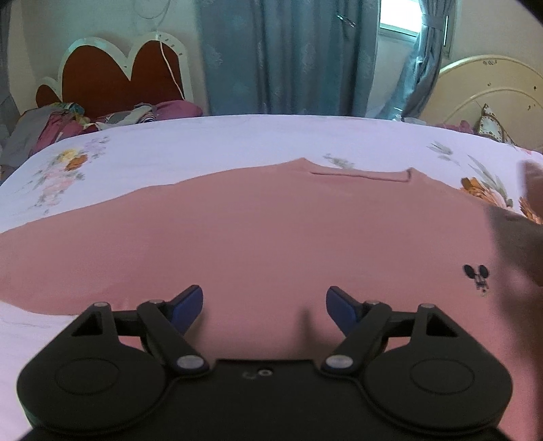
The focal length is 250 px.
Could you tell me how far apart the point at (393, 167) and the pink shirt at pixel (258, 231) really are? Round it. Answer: A straight line from the point at (393, 167) to the pink shirt at pixel (258, 231) would be 24 centimeters long.
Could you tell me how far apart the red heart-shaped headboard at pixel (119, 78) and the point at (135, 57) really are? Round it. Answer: A straight line from the red heart-shaped headboard at pixel (119, 78) to the point at (135, 57) would be 17 centimeters long.
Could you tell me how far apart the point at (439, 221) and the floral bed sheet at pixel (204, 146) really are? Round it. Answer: A straight line from the point at (439, 221) to the floral bed sheet at pixel (204, 146) would be 37 centimeters long.
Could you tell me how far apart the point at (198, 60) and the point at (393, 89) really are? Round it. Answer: A straight line from the point at (198, 60) to the point at (393, 89) would be 105 centimeters long.
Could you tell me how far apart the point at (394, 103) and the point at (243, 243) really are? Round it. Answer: A straight line from the point at (394, 103) to the point at (243, 243) would be 127 centimeters long.
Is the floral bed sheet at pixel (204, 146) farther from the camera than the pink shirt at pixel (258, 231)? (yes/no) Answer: Yes.
